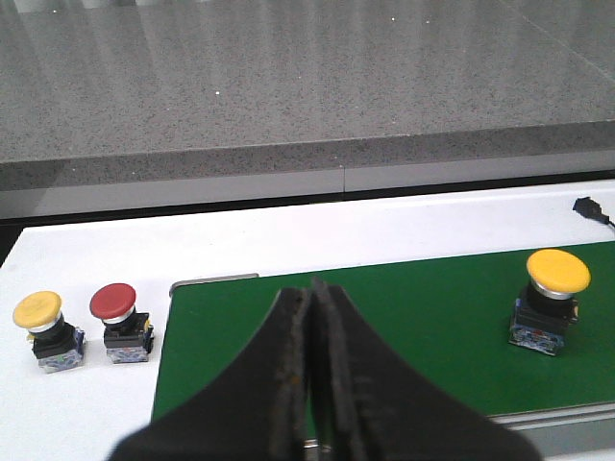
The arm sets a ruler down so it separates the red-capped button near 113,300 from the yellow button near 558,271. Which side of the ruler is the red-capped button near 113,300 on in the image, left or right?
left
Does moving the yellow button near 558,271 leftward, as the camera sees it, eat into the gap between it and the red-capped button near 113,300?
yes
